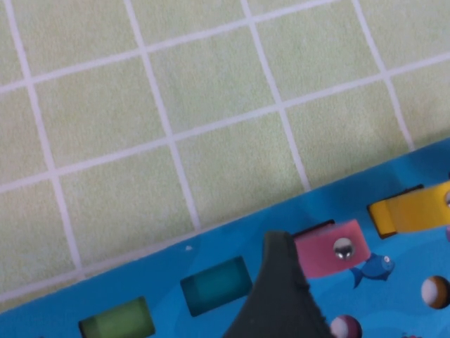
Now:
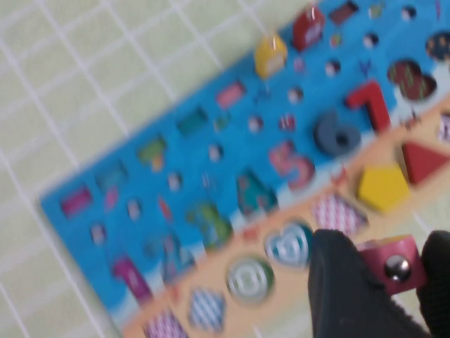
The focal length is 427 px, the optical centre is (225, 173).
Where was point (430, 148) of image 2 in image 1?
out of view
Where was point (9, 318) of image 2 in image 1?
out of view
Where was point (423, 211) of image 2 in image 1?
out of view
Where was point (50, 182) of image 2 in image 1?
out of view
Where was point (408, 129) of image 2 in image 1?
out of view
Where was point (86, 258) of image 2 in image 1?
out of view
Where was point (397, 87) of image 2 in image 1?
out of view
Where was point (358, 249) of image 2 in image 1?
on the gripper
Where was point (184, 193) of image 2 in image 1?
out of view
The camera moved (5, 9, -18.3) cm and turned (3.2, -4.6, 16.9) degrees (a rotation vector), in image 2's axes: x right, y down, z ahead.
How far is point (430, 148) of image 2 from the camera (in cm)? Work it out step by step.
Match in image 1: out of view, so can't triangulate
Depth by eye: about 31.8 cm
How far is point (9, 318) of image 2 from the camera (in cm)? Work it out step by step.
Match in image 1: out of view, so can't triangulate
Depth by eye: about 32.3 cm
